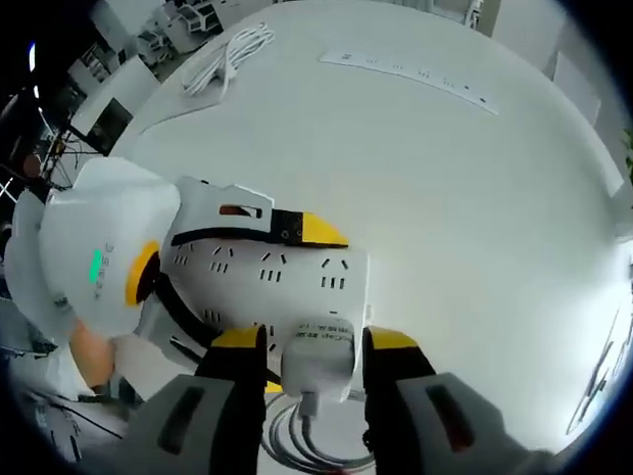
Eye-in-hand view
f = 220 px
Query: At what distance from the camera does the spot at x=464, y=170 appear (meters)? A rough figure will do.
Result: 0.18 m.
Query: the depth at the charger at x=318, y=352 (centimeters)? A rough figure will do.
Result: 9 cm.
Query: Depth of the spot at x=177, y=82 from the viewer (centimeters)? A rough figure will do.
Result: 32 cm.
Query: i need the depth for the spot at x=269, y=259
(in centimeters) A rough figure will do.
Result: 15 cm.
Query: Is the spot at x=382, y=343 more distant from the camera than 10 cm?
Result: No.
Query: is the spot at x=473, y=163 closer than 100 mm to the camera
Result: No.
